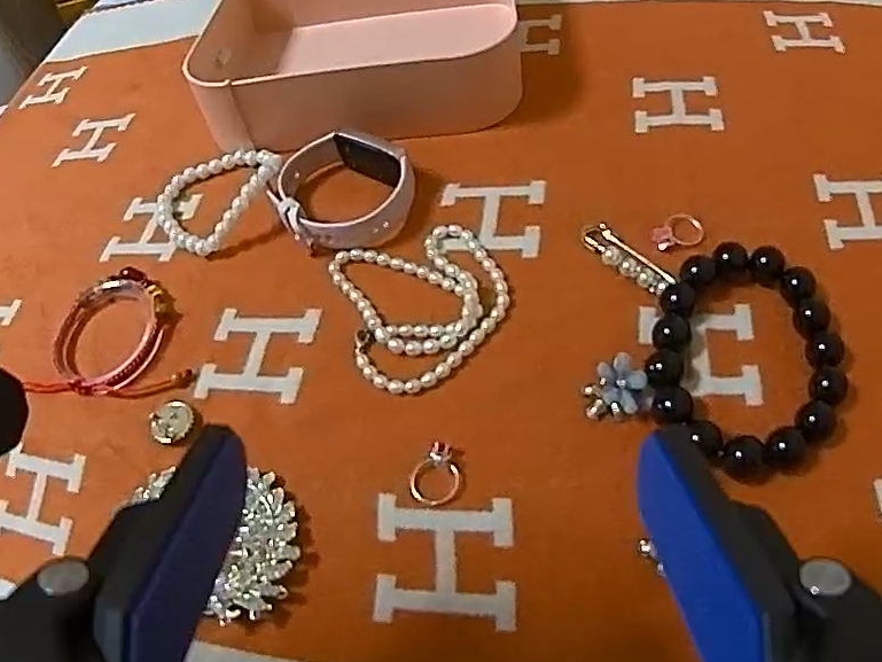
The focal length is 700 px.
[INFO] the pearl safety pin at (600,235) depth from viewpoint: 11.5 in
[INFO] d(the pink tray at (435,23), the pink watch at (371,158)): 5.6 in
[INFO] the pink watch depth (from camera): 12.8 in
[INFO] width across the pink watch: 2.4 in
